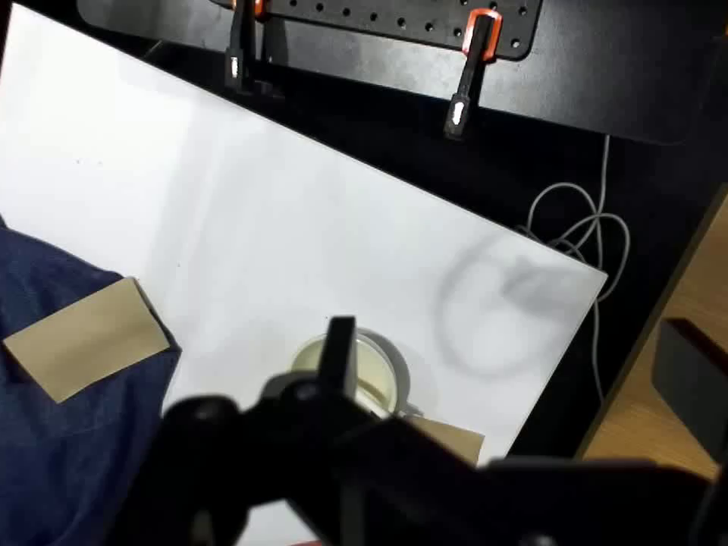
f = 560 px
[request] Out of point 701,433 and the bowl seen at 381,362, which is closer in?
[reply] point 701,433
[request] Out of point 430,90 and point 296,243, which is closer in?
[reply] point 430,90
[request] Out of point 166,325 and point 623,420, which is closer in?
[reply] point 623,420
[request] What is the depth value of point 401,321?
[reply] approximately 66.7 centimeters
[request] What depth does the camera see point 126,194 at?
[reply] approximately 70.9 centimeters
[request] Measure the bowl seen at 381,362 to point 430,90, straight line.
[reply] approximately 31.0 centimeters
